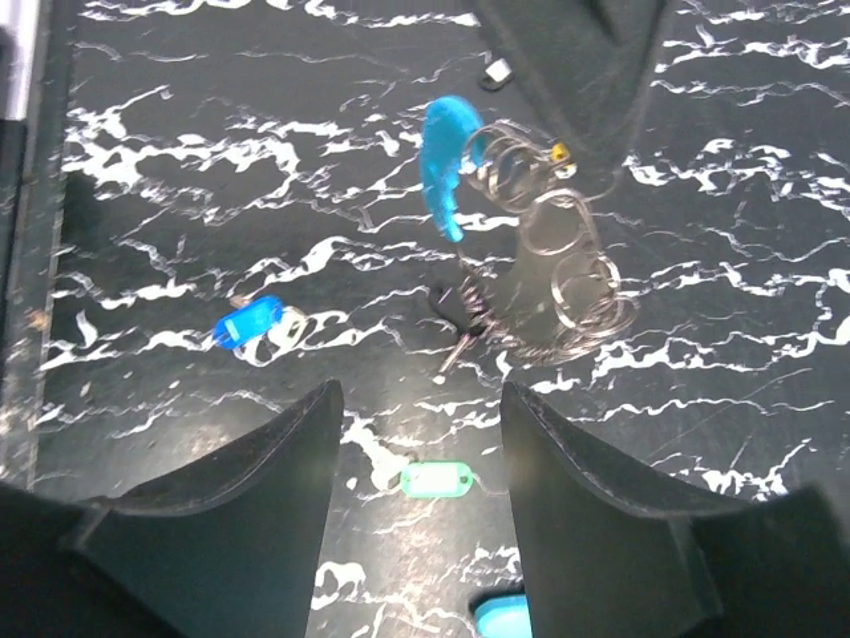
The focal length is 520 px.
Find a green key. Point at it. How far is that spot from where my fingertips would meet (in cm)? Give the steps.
Where the fingertips would meet: pixel (420, 393), depth ≈ 14.9 cm
Green key: pixel (432, 479), depth ≈ 34.6 cm
Ahead = object depth - fingertip depth = 34.6 - 14.9 = 19.7 cm
Right of the fingertips ≈ 0.6 cm
Down from the fingertips ≈ 8.3 cm
Total distance = √(ahead² + right² + down²) = √(19.7² + 0.6² + 8.3²) = 21.4 cm
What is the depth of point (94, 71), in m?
0.376
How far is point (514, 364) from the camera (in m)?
0.374
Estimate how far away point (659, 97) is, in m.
0.443
